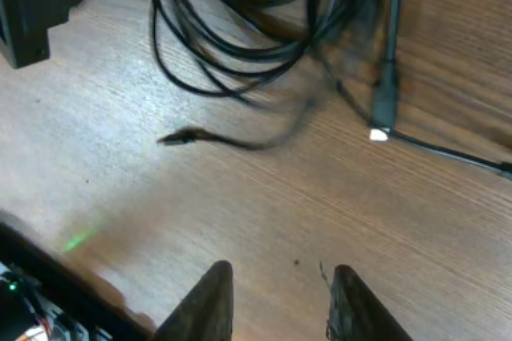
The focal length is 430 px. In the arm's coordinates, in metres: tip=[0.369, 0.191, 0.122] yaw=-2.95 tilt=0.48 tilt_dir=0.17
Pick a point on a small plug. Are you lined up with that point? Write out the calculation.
Small plug: at (385, 98)
Going straight down, the gripper lands at: (416, 100)
Offset right in the image ≈ -0.015 m
Offset up in the image ≈ -0.001 m
Image right, in the arm's axes = (cos(yaw), sin(yaw)) = (cos(-2.95), sin(-2.95)) = (-0.982, -0.190)
Image up, in the arm's axes = (-sin(yaw), cos(yaw)) = (0.190, -0.982)
Move = offset right · image right + offset up · image up = -0.015 · (-0.982, -0.190) + (-0.001) · (0.190, -0.982) = (0.015, 0.004) m
Goal = tip + move = (0.369, 0.191) + (0.015, 0.004) = (0.384, 0.195) m
Length of the move = √(0.015² + 0.004²) = 0.016 m
Lined up (within 0.02 m)? 0.016 < 0.02, so yes
